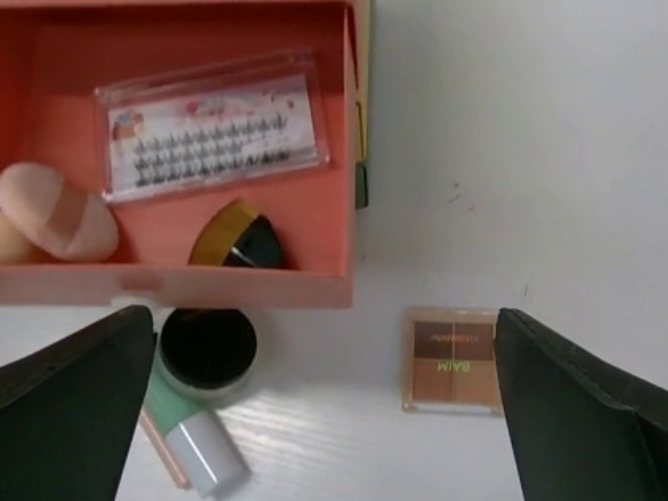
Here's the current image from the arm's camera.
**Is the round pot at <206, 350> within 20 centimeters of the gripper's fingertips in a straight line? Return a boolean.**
False

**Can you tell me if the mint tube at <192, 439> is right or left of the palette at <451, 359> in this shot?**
left

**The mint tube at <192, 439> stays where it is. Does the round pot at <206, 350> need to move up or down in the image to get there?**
down

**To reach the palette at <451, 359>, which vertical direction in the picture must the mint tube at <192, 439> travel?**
up

